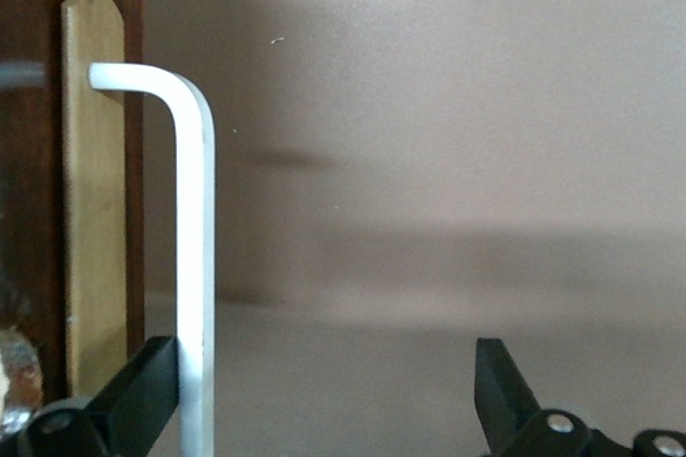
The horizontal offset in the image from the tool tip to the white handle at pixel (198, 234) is 3.5cm to the left.
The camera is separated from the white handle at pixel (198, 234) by 14.0cm.
